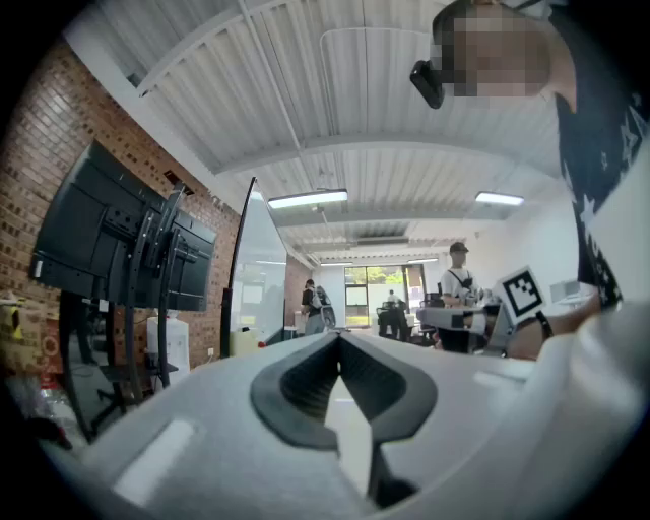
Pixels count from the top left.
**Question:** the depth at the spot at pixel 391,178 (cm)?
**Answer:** Looks like 189.8 cm.

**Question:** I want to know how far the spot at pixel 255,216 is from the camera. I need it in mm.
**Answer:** The spot at pixel 255,216 sits about 713 mm away.

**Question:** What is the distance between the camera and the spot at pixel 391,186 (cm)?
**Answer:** 204.7 cm or so.

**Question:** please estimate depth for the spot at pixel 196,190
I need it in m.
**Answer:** About 1.347 m from the camera.

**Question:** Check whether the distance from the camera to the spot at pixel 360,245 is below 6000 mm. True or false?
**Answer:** True

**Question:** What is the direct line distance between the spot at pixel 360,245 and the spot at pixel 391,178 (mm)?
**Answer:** Looks like 1783 mm.

